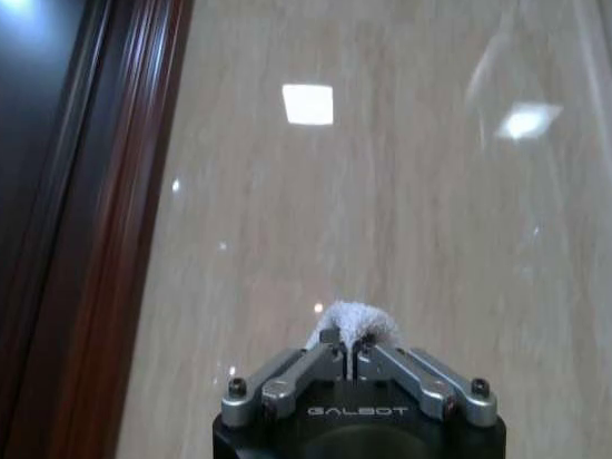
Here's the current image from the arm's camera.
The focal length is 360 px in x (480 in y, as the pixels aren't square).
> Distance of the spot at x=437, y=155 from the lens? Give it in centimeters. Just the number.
36.9
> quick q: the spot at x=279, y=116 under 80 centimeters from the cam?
yes
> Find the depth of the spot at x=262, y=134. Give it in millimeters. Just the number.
388
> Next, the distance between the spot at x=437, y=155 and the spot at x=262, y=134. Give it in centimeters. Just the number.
18.7
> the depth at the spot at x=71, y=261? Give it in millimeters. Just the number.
472
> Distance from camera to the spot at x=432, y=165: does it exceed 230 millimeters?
yes
